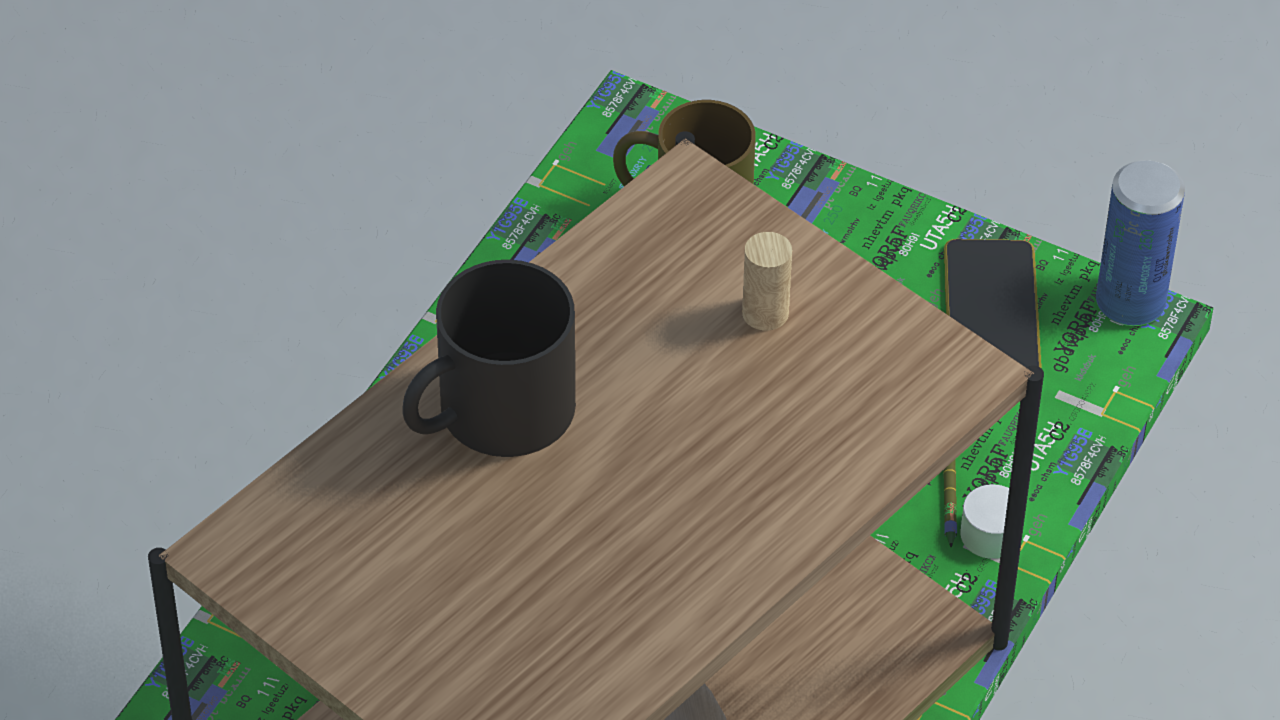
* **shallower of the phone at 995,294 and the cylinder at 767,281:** The cylinder
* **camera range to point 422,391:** 2.42 m
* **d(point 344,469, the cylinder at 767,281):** 0.30 m
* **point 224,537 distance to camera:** 2.43 m
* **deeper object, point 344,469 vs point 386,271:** Point 386,271
